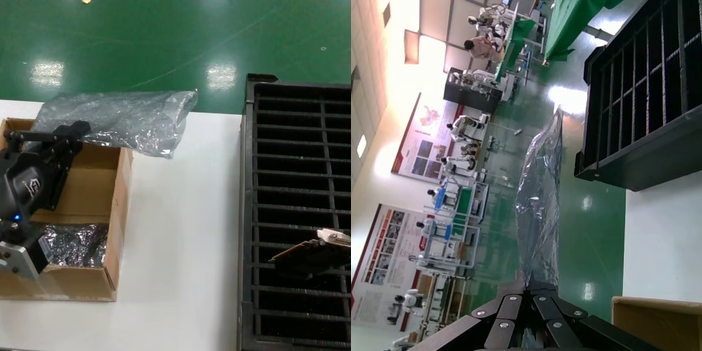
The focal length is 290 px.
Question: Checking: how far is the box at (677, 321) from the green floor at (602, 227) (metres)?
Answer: 1.65 m

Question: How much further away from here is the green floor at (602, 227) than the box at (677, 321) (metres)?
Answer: Estimated 1.61 m.

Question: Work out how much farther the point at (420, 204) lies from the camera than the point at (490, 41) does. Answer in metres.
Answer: I'd say 1.76 m.

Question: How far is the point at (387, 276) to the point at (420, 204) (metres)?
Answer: Estimated: 2.03 m.

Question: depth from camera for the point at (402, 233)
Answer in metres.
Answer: I'd estimate 7.53 m.

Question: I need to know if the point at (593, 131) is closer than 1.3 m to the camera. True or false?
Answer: true

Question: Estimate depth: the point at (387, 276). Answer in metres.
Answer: The depth is 7.15 m.

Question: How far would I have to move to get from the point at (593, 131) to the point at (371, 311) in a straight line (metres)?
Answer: ~8.09 m

